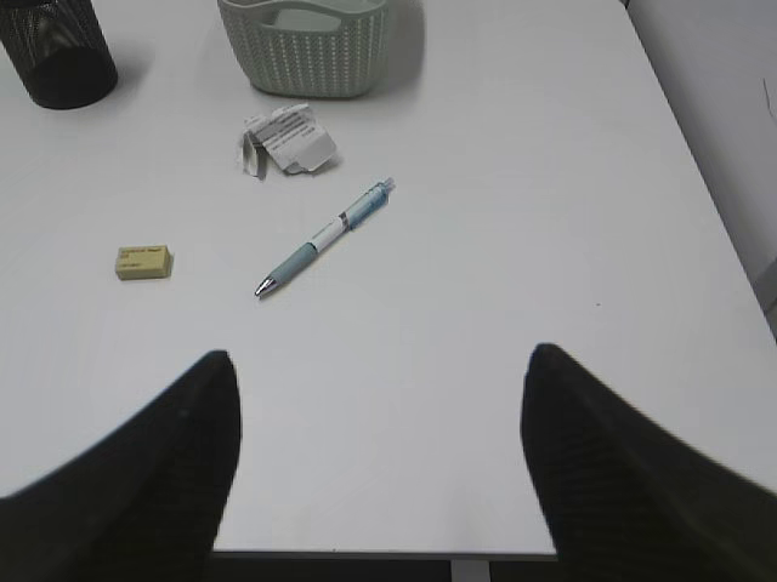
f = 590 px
| the eraser_width (mm) | 22 |
| estimated 3D distance, the pale blue pen @ column 376, row 197 to the basket @ column 298, row 47 (mm) | 143 |
| the eraser range from camera (mm) | 405 |
| the pale blue pen range from camera (mm) | 453 |
